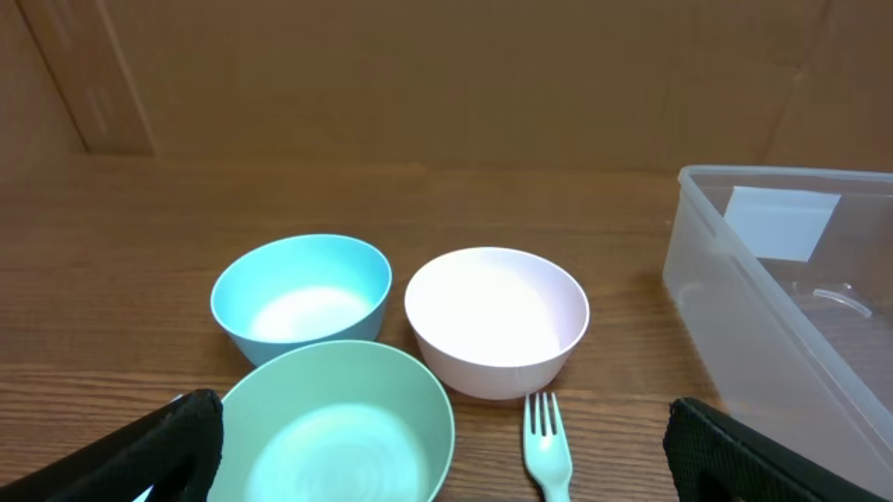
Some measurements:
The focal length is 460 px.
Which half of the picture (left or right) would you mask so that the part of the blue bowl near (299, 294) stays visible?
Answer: right
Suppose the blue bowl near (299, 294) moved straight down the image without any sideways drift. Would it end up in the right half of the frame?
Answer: no
